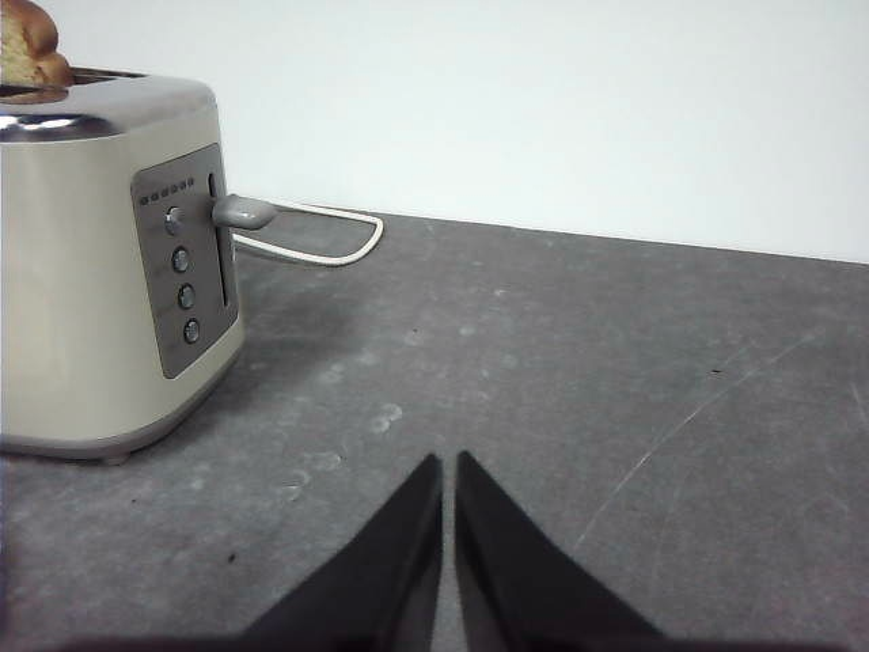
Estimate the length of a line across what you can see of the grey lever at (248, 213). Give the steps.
True size ~ 3.2 cm
Endpoints: (214, 209), (273, 216)
Size in pixels = sqrt((273 - 214)**2 + (216 - 209)**2) = 59 px
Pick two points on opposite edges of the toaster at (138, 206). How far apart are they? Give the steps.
True size ~ 20.1 cm
Endpoints: (138, 74), (138, 448)
Size in pixels = 448 - 74 = 374 px
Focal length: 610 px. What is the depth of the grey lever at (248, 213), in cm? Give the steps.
Distance from the camera = focal length * true size / size in pixels = 610 * 3.2 / 59 = 33.1 cm
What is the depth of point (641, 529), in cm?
31.1
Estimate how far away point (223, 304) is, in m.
0.371
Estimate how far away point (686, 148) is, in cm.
66.6
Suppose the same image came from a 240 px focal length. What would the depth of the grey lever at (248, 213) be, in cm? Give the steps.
Distance from the camera = focal length * true size / size in pixels = 240 * 3.2 / 59 = 13.0 cm
